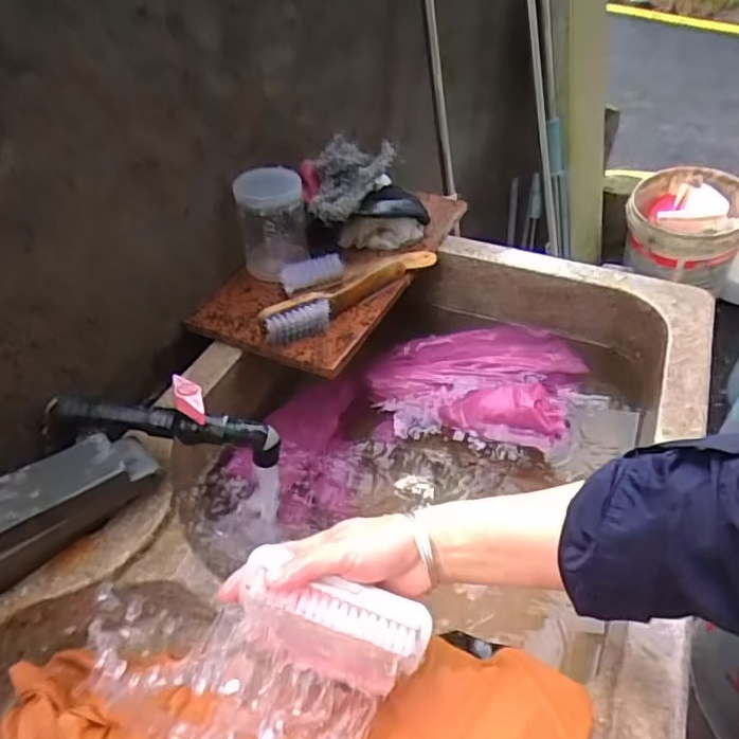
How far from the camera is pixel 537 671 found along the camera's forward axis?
0.468m

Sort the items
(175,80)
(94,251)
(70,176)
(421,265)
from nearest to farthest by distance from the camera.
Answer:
(70,176) < (94,251) < (175,80) < (421,265)

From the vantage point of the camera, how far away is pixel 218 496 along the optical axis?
2.243ft

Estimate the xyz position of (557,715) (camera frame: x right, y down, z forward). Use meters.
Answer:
(0.132, 0.243, 0.442)

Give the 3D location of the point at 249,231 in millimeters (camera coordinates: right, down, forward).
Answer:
(-147, -169, 767)

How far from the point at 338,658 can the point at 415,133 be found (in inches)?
40.33

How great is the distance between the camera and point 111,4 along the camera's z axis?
0.527m

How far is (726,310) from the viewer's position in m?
1.840

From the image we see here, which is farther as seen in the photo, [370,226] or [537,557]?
[370,226]

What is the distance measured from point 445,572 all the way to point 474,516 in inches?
1.74

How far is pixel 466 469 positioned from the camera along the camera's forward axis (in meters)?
0.683

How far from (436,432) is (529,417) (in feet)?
0.372

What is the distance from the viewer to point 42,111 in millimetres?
493

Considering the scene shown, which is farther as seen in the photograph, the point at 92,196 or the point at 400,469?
the point at 400,469

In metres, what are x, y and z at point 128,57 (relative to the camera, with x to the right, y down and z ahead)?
(-0.216, -0.280, 0.563)

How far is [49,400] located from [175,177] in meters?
0.267

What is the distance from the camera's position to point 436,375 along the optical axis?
82.1 cm

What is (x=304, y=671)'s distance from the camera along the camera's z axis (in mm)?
423

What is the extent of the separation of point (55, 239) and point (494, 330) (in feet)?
1.859

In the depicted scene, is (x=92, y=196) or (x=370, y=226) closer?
(x=92, y=196)

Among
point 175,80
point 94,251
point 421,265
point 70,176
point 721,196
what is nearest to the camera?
point 70,176

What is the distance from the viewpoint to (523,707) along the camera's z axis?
1.479 ft

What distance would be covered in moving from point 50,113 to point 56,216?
81 mm
